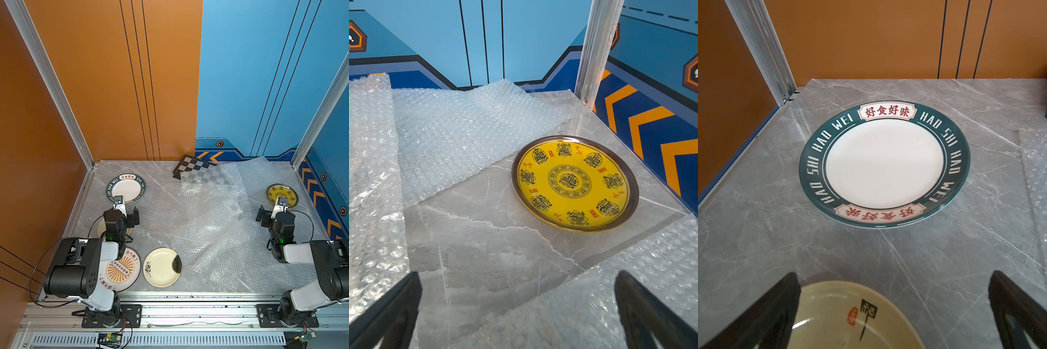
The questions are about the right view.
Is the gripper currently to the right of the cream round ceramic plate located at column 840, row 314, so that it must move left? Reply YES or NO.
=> YES
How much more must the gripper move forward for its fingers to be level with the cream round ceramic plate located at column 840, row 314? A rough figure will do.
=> 2 cm along the approach axis.
